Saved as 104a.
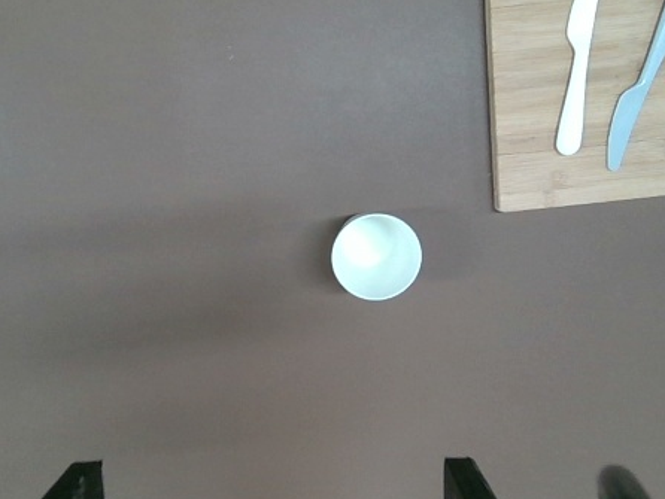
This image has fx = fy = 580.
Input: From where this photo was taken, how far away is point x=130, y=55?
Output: About 53.1 centimeters.
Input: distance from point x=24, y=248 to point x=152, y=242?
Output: About 12.8 centimeters.
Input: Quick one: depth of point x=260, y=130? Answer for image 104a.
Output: About 55.1 centimeters.
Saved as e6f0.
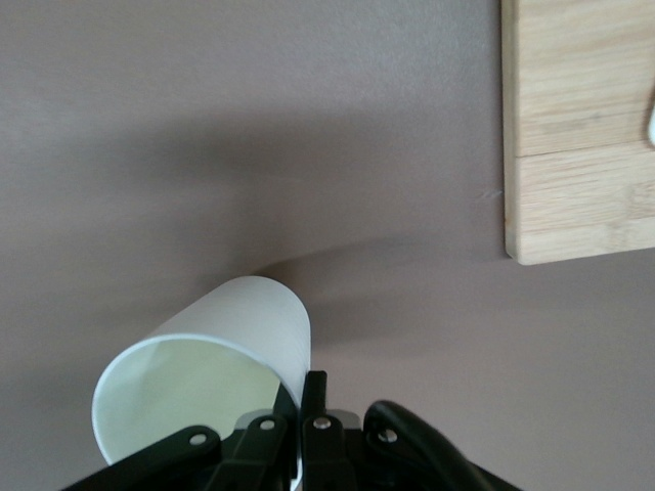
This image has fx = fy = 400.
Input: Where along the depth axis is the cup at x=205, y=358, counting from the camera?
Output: About 20.6 centimeters.
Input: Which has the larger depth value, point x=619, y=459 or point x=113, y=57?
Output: Point x=619, y=459.
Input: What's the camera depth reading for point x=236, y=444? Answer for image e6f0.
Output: About 10.8 centimeters.
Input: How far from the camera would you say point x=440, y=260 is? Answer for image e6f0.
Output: About 21.1 centimeters.
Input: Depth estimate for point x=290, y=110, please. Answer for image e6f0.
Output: About 18.5 centimeters.
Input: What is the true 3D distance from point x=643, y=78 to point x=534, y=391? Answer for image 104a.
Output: About 32.5 centimeters.
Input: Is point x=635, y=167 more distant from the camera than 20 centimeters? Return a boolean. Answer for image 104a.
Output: True
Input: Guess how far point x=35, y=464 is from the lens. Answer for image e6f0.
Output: About 25.7 centimeters.
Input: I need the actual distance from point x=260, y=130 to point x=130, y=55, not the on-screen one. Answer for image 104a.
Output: About 13.8 centimeters.
